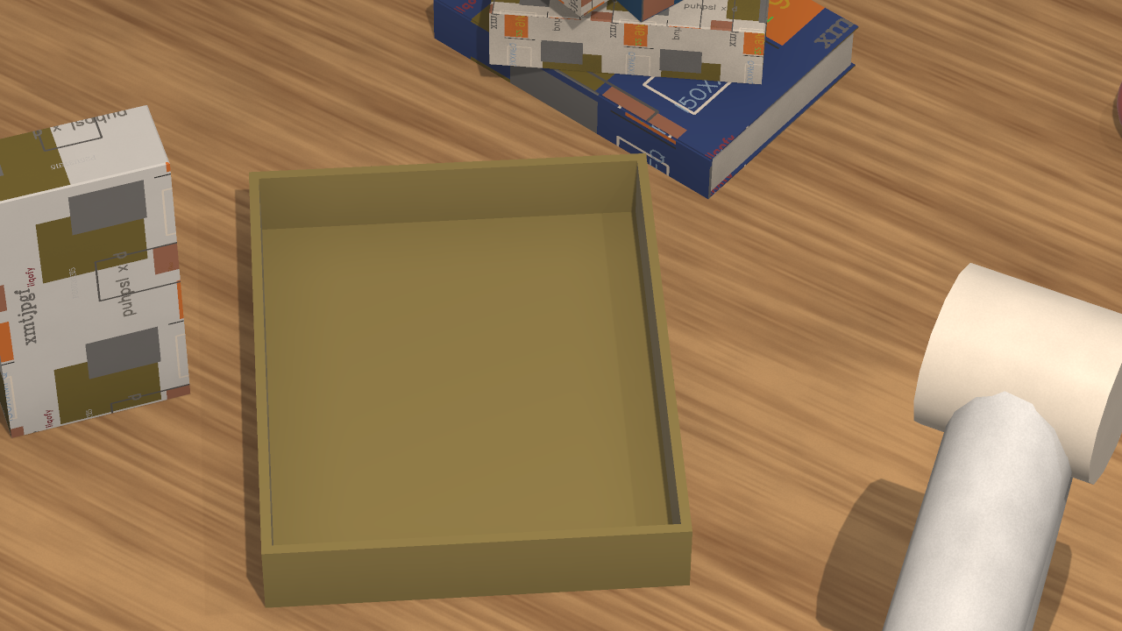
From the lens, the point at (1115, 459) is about two hundred four centimetres away.
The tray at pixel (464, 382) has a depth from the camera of two hundred six centimetres.
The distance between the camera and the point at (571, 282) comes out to two hundred eleven centimetres.
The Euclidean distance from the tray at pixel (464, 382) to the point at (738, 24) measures twenty-five centimetres.
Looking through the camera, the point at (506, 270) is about two hundred eleven centimetres away.
